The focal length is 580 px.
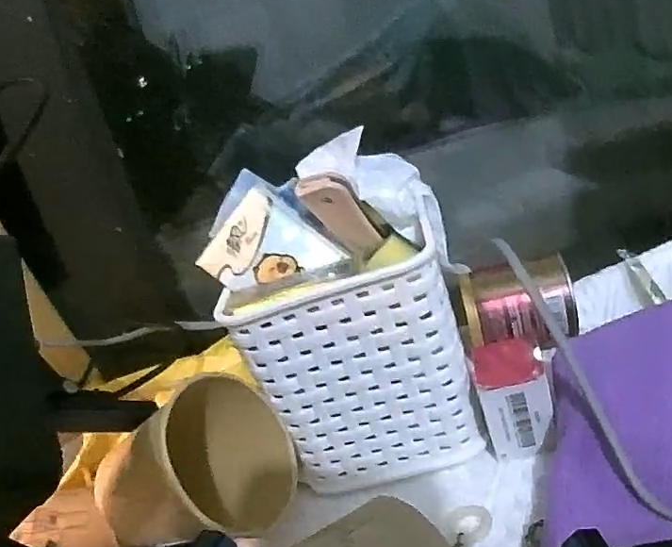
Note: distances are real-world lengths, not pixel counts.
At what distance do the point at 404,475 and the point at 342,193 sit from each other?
141 millimetres

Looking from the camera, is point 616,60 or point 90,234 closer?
point 90,234

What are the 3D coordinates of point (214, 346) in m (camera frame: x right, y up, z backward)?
(-0.074, -0.043, -0.348)

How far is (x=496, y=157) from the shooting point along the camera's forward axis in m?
0.457

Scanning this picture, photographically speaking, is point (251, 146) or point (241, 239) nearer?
point (241, 239)

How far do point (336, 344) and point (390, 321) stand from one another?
2.5 cm

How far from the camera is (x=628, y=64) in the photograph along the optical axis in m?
0.471

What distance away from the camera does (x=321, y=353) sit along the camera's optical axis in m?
0.250

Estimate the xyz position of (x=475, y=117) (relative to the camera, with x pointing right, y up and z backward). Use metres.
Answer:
(0.106, 0.126, -0.442)

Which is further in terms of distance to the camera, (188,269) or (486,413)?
(188,269)

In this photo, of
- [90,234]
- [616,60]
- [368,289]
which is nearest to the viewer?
[368,289]

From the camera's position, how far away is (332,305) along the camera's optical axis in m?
0.241

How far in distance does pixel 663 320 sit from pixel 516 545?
130mm

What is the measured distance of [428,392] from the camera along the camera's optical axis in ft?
0.843

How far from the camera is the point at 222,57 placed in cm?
36.6

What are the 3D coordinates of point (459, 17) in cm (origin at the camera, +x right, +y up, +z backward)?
(8.8, 20.0, -41.1)

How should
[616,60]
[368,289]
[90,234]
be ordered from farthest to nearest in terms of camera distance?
[616,60] > [90,234] > [368,289]

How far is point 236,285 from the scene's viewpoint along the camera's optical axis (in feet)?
0.883

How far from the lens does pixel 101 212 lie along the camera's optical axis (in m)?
0.362

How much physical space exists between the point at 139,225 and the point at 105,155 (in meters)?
0.054

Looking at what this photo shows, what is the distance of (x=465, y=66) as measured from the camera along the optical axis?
16.80 inches

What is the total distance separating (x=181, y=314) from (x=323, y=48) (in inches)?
8.14

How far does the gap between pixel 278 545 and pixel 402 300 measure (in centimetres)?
13.9
